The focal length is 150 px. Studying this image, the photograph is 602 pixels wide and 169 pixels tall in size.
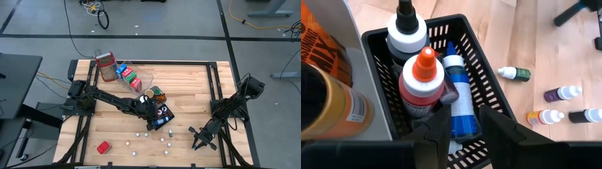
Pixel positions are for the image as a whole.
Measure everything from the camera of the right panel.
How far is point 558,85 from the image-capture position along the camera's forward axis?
249mm

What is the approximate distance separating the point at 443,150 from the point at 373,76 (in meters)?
0.095

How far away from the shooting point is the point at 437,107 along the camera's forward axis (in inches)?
7.23

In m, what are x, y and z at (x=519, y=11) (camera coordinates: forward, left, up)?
(0.280, -0.124, 0.138)

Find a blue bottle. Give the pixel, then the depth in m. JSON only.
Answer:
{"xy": [458, 94], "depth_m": 0.161}

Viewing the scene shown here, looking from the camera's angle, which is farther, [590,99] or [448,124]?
[590,99]

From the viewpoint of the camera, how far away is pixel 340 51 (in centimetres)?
15.7

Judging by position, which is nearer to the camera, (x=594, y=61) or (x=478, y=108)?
(x=478, y=108)

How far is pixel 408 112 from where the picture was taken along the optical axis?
0.529 feet

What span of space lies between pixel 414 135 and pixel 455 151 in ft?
0.395

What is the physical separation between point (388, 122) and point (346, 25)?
102 mm

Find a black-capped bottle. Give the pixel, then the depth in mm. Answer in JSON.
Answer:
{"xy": [406, 34], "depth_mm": 104}

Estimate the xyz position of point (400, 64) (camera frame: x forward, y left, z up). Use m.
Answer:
(0.127, 0.044, 0.018)

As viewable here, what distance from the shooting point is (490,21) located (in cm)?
25.6

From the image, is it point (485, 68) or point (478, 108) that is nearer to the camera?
point (485, 68)

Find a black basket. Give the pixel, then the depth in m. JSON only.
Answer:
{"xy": [489, 89], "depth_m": 0.169}

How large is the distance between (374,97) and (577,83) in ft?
1.041

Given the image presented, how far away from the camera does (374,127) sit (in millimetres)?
167

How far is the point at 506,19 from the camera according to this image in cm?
26.5

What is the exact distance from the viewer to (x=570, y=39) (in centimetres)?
28.9
